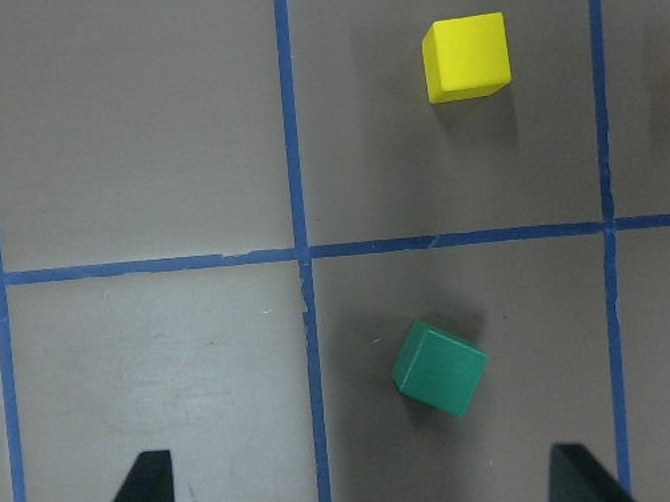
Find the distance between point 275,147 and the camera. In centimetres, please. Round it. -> 48
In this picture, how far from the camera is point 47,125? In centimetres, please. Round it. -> 47
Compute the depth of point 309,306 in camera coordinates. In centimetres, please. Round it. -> 48
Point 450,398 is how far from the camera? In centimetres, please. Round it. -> 44
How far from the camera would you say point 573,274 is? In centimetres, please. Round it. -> 50
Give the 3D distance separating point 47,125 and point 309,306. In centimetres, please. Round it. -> 25
